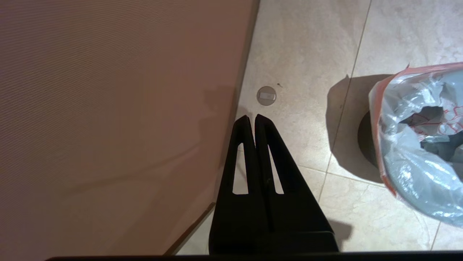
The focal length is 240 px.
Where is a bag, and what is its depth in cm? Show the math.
Position in the image: (415, 98)
Edges: (415, 68), (415, 208)
Size in the image = 208 - 68 = 140 px
Real size ~ 23.4 cm
Distance = focal length * real size / size in the image = 240 * 23.4 / 140 = 40.1 cm
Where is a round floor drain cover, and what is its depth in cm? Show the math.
Position in the image: (266, 93)
Edges: (257, 95), (276, 95)
Size in the image = 276 - 257 = 19 px
Real size ~ 5.8 cm
Distance = focal length * real size / size in the image = 240 * 5.8 / 19 = 73.3 cm
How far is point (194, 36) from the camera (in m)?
0.375
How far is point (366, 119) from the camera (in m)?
0.644
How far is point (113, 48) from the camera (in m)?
0.223
